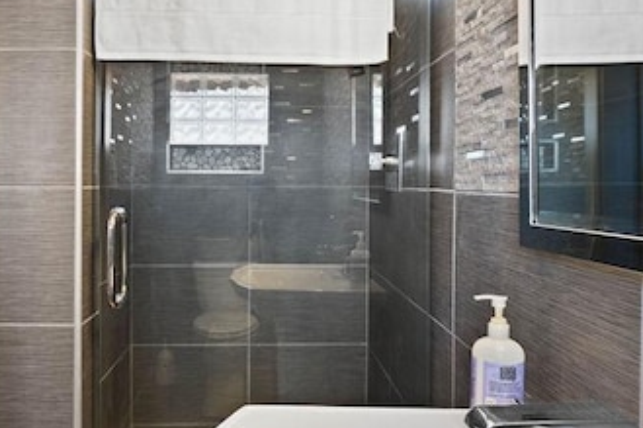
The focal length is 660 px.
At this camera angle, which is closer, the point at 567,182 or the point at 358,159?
the point at 567,182

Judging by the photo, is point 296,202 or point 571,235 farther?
point 296,202

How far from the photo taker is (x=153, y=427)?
5.42 ft

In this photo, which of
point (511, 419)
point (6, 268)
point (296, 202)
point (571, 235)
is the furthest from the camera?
point (296, 202)

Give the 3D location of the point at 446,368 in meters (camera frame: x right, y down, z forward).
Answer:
(0.27, 0.33, 1.41)

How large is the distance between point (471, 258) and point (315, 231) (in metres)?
0.53

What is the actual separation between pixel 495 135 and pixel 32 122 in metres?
0.96

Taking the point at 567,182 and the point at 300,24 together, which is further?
the point at 300,24

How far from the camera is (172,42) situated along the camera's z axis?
1505 mm

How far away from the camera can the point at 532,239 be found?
931 millimetres

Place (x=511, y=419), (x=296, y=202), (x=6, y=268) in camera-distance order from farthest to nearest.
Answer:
(x=296, y=202) → (x=6, y=268) → (x=511, y=419)

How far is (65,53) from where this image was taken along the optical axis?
1.41 meters

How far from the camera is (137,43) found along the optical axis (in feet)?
4.91

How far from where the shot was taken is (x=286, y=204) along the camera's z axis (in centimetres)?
168

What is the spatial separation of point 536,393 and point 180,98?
108 cm

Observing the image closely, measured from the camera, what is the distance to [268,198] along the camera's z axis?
5.51 feet

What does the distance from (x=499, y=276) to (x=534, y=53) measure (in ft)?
1.24

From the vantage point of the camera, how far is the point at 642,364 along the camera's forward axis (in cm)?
68

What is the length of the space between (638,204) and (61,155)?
3.78ft

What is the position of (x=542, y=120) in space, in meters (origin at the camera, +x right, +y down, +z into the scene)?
(0.31, -0.13, 0.91)

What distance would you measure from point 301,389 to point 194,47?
2.93ft

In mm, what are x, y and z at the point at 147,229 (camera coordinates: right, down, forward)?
(-431, 39, 1635)

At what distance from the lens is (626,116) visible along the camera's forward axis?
2.36 ft
